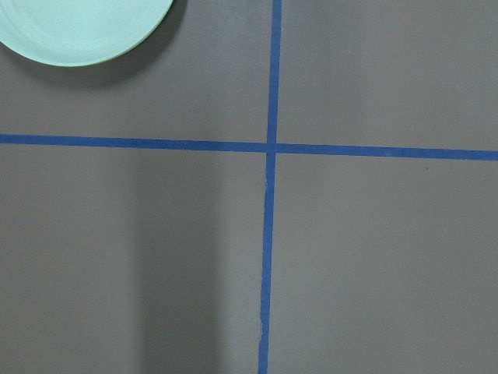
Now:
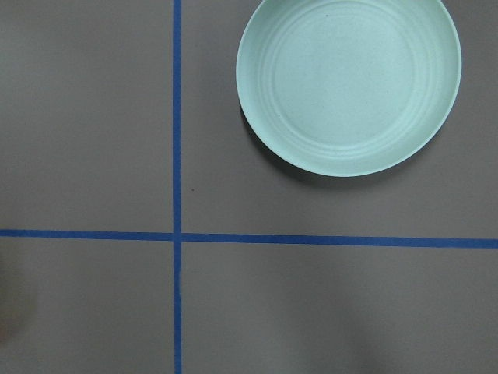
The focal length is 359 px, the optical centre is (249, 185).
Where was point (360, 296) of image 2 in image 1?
[96, 199]
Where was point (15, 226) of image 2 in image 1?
out of view
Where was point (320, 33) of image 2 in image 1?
out of view
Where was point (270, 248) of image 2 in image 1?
[7, 149]
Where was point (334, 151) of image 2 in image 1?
[72, 46]
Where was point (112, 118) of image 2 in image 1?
out of view
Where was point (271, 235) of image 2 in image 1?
[8, 136]
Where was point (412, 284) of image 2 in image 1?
[147, 187]
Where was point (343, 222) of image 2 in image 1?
[82, 123]
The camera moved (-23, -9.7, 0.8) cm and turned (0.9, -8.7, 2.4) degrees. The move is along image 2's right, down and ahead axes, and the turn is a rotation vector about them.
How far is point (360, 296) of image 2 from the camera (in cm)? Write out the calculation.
In image 1: (96, 199)
Lens distortion: small
Corrected for the turn = (96, 199) rotated by (-0.9, 8.7, -2.4) degrees = (158, 209)
Disparity in x = 158 - 360 = -202 px
Pixels from centre = 158 - 249 = -91 px
Depth = (focal length * move right - pixels from centre * move ahead) / disparity = (359 * (-23) - (-91) * 0.8) / (-202) = (-8257 - (-72.8)) / (-202) = -8184.2 / (-202) = 40.5 cm
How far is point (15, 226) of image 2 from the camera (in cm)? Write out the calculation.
In image 1: out of view, so can't triangulate
Estimated depth ~ 48.5 cm
